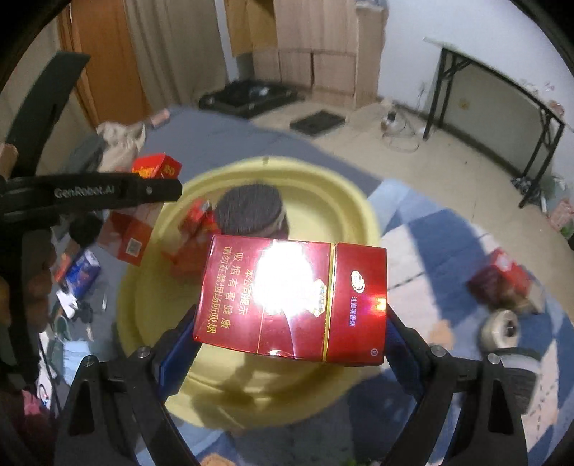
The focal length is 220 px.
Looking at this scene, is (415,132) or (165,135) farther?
(415,132)

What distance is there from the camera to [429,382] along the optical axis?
0.054 m

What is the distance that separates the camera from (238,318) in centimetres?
8.8

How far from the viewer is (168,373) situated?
0.213 feet

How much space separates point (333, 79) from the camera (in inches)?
51.87

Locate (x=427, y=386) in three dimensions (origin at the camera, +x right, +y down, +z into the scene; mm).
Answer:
(48, 47, 54)

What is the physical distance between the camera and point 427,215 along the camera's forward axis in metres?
0.262

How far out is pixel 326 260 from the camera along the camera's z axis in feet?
0.314

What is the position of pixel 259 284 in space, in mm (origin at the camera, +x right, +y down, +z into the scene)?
(-11, 16, 94)

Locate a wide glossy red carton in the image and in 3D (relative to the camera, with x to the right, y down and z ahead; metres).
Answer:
(294, 294), at (0.004, 0.019, 0.091)

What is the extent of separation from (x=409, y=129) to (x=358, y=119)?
1.350 ft

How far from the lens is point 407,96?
1.355 metres

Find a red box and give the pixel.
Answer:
(502, 276)

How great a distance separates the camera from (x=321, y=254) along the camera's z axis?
0.097 metres

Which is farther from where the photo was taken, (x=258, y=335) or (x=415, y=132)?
(x=415, y=132)

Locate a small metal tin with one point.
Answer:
[500,330]

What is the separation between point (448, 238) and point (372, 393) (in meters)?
0.210

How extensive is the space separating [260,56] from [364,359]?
227.3cm

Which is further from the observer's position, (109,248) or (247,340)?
(109,248)

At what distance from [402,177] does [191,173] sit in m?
1.071
